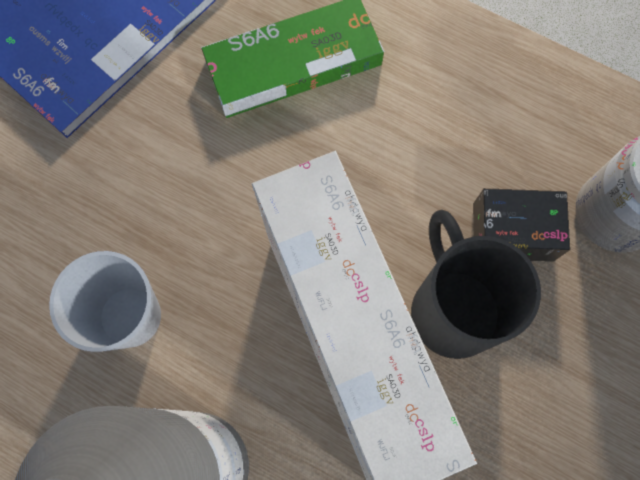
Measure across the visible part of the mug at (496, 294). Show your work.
True size: about 7.9 cm
Edges: (425, 279), (539, 304)
Size in the image = sqrt((539 - 425)^2 + (304 - 279)^2) = 117 px
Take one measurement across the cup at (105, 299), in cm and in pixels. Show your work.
True size: about 7.8 cm
Edges: (49, 307), (154, 294)
Size in the image = sqrt((154 - 49)^2 + (307 - 294)^2) = 106 px
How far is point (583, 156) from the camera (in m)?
0.611
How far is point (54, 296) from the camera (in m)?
0.500
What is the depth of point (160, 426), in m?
0.326
